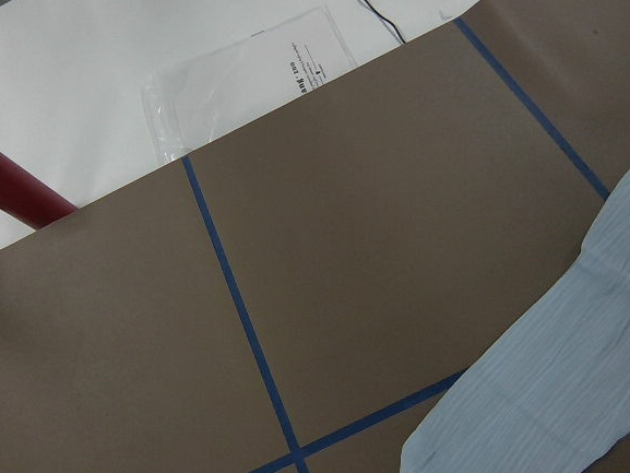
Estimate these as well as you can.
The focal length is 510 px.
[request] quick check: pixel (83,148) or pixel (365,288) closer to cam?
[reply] pixel (365,288)
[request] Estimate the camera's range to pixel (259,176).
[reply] 25.0 inches
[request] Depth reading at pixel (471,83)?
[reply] 24.7 inches
